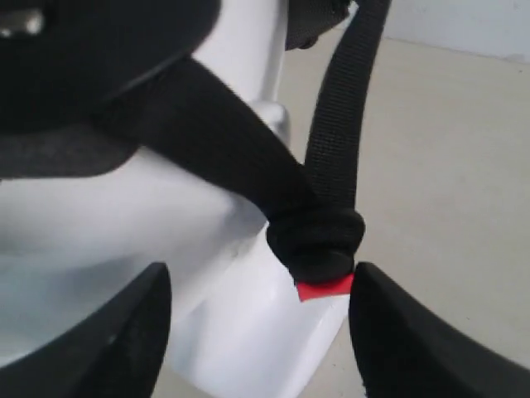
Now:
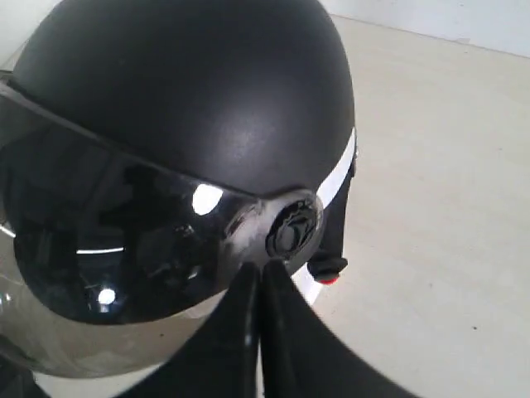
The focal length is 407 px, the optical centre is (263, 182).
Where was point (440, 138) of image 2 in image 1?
[490, 167]
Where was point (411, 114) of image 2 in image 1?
[449, 137]
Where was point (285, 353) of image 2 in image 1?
on the gripper
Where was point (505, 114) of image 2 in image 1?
out of view
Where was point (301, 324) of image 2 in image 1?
on the gripper
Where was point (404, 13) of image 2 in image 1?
[440, 23]
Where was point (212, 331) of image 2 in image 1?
on the gripper
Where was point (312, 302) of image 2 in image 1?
[295, 385]
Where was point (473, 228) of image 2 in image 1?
out of view
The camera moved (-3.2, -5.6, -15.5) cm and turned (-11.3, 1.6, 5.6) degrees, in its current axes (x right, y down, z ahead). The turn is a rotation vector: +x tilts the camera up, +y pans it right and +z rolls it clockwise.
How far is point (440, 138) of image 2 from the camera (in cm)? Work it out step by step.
Same point in image 1: (490, 167)
Lens distortion: small
Corrected for the turn = (490, 167) rotated by (11.3, -1.6, -5.6) degrees = (476, 64)
Shift in y = 64 - 138 = -74 px
Pixels from centre = 64 - 182 = -118 px
Depth = (focal length · move down - pixels from centre · move ahead) / shift = (407 · (-5.6) - (-118) · (-15.5)) / (-74) = (-2279.2 - 1829) / (-74) = -4108.2 / (-74) = 55.5 cm
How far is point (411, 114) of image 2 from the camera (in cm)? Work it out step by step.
Same point in image 1: (449, 137)
Lens distortion: small
Corrected for the turn = (449, 137) rotated by (11.3, -1.6, -5.6) degrees = (434, 36)
Shift in y = 36 - 114 = -78 px
Pixels from centre = 36 - 182 = -146 px
Depth = (focal length · move down - pixels from centre · move ahead) / shift = (407 · (-5.6) - (-146) · (-15.5)) / (-78) = (-2279.2 - 2263) / (-78) = -4542.2 / (-78) = 58.2 cm
